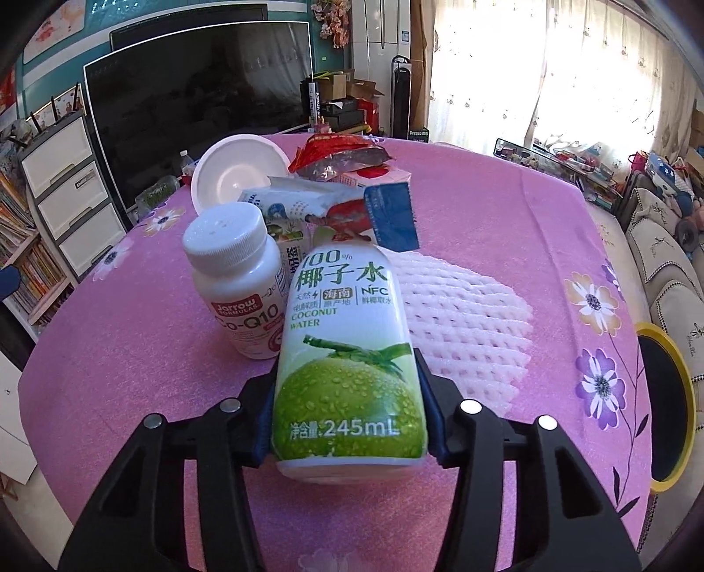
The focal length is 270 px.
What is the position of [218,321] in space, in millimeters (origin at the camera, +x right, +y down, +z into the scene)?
(-67, 17, 127)

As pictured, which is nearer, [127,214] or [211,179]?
[211,179]

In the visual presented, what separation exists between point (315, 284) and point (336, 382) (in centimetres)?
4.4

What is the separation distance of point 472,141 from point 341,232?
274.9 centimetres

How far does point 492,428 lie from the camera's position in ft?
0.204

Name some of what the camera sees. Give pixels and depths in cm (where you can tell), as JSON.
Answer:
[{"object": "coconut water bottle", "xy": [348, 365]}, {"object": "pink tablecloth", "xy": [132, 374], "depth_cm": 14.0}, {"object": "white foam net", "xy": [462, 321]}, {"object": "white pill bottle", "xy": [236, 282], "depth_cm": 10.9}]

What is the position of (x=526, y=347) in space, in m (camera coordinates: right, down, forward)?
(0.107, 0.036, 0.136)

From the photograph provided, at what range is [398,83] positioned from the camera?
1703 mm

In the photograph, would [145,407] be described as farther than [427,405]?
Yes

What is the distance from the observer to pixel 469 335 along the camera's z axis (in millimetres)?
138

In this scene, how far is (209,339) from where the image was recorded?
163 millimetres

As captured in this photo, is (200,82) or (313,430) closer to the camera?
(313,430)

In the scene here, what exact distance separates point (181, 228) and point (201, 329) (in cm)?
16.0

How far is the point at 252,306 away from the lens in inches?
4.66

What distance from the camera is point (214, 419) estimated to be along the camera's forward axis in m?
0.066

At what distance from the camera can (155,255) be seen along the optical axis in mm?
229

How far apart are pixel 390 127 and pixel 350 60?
74.9 cm

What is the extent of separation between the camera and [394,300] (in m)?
0.102
